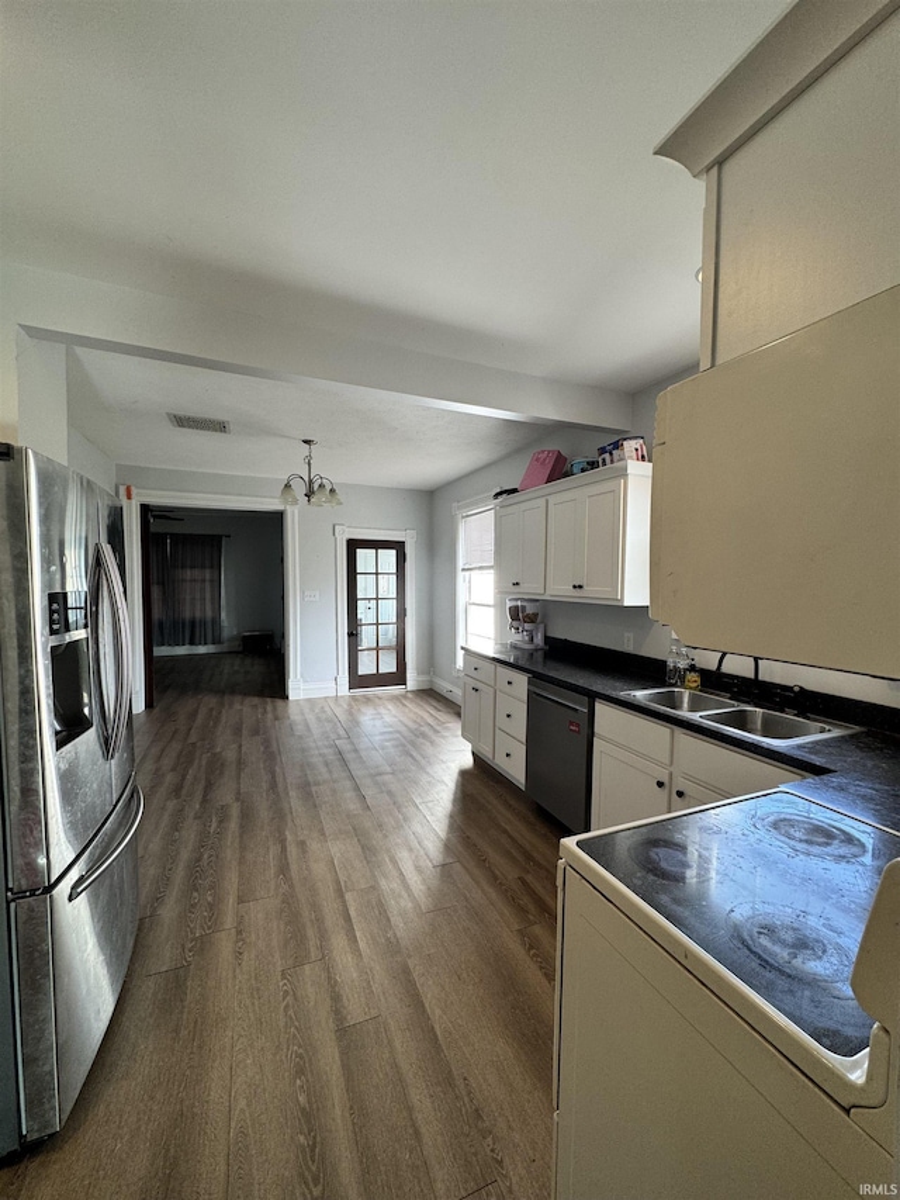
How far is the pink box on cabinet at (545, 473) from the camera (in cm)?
356.6
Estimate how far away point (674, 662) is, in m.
2.71
